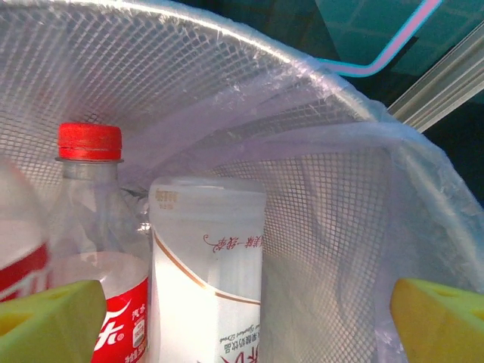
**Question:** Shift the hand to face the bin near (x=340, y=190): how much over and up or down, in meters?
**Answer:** 0.046 to the right, 0.006 up

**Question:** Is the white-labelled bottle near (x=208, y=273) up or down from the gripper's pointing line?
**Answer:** down

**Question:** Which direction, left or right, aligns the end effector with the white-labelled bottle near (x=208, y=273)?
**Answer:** left

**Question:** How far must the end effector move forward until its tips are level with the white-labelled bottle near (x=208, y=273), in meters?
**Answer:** 0.046

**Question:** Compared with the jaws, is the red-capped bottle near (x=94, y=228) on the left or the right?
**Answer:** left

